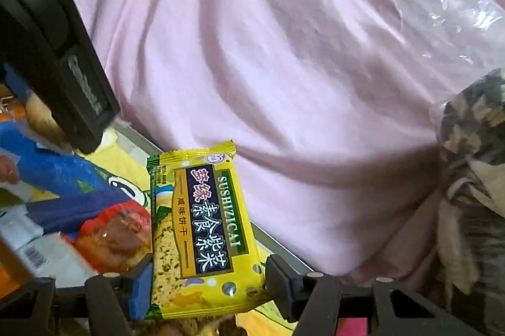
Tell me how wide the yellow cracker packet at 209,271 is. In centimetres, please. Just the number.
4.4
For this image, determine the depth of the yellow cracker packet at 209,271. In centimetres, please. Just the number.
12.6
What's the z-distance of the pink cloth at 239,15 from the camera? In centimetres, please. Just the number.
41.4
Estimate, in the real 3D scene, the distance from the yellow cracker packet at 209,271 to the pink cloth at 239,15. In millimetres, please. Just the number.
407
